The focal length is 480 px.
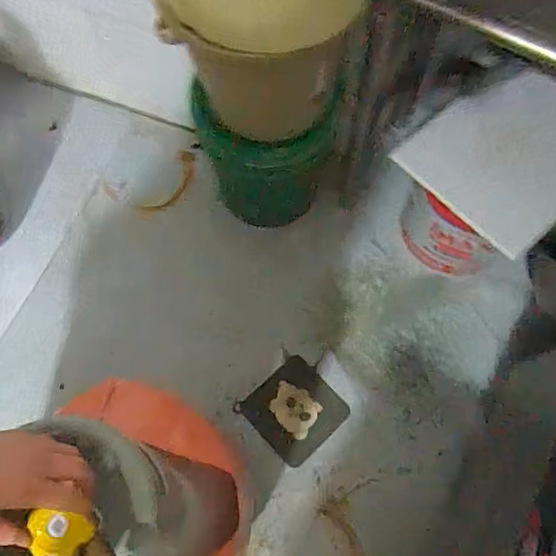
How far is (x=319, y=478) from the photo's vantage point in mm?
1089

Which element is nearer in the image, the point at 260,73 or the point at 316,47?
the point at 316,47

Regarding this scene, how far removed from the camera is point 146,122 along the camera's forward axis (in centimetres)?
136.9

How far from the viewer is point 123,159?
1.353 m

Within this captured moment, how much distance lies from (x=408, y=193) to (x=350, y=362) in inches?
17.58

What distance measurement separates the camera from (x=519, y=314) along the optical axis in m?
1.154

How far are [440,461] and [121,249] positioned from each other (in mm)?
981

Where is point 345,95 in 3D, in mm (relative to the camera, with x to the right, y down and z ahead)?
(144, -388, 1030)

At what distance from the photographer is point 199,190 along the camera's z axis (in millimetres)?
1353

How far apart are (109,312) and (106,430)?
965mm

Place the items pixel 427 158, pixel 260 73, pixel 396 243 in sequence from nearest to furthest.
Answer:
pixel 260 73 < pixel 427 158 < pixel 396 243

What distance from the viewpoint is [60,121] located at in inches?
52.53

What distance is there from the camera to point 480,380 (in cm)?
113.2

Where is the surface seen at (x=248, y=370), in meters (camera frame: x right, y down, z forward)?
(-0.080, 0.248, 1.297)

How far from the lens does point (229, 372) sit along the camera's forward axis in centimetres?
130.7

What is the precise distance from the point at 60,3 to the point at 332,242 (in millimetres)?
868

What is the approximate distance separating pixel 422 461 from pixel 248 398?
43.5 cm

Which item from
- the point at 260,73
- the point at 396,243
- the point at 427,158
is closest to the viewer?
the point at 260,73

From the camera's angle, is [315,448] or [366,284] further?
[366,284]

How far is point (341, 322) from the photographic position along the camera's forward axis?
49.66 inches

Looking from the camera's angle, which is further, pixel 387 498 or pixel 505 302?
pixel 505 302

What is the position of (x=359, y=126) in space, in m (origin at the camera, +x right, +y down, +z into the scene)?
(0.188, -0.351, 1.121)

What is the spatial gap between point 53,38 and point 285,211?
28.75 inches
